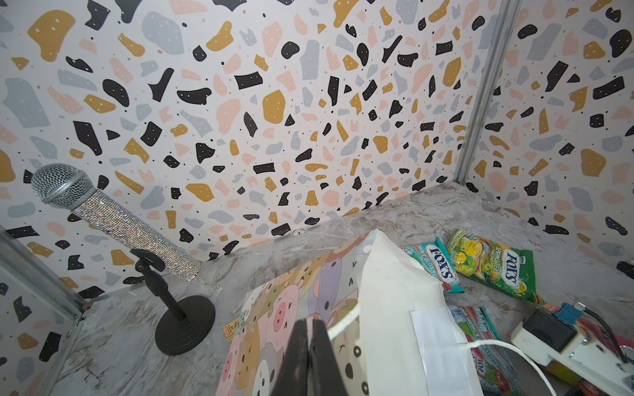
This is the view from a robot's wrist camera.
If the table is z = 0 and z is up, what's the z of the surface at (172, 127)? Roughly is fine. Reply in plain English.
It's 33 centimeters up.

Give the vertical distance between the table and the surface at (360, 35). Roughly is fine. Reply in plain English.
Its height is 43 centimeters.

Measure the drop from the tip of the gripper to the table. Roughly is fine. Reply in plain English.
The drop is 33 centimeters.

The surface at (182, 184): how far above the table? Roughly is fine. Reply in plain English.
Its height is 21 centimeters.

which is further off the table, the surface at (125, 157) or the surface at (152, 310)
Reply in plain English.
The surface at (125, 157) is higher.

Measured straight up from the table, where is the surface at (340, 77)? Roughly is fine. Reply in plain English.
Its height is 36 centimeters.

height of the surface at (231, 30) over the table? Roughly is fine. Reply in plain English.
It's 46 centimeters up.

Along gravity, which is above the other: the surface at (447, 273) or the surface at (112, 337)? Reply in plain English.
The surface at (447, 273) is higher.

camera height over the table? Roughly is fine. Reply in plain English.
It's 43 centimeters up.

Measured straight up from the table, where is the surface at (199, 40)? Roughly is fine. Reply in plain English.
It's 45 centimeters up.

